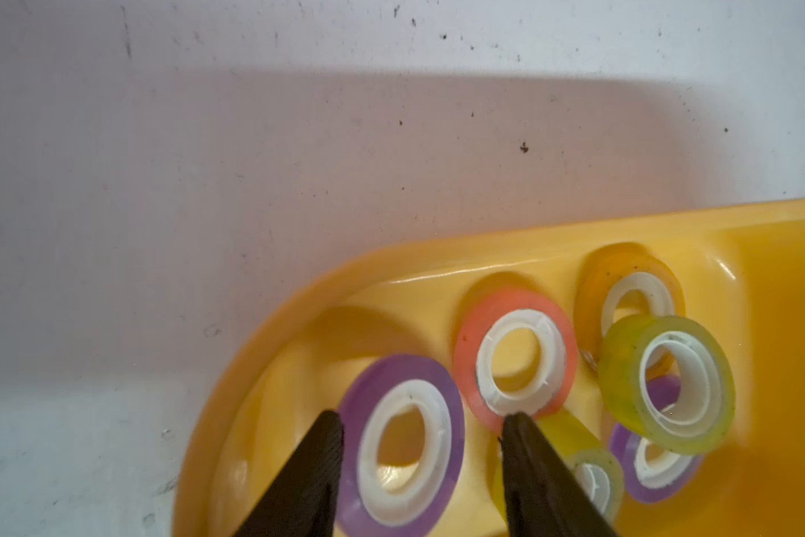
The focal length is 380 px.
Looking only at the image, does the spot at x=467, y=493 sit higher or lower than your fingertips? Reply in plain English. The spot at x=467, y=493 is lower in the image.
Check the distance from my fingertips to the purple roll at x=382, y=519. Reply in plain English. Something like 2.1 in.
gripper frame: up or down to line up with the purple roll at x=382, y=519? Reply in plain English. You'd move down.
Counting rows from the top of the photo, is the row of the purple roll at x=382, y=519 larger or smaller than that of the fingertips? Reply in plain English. The row number is larger for the purple roll at x=382, y=519.
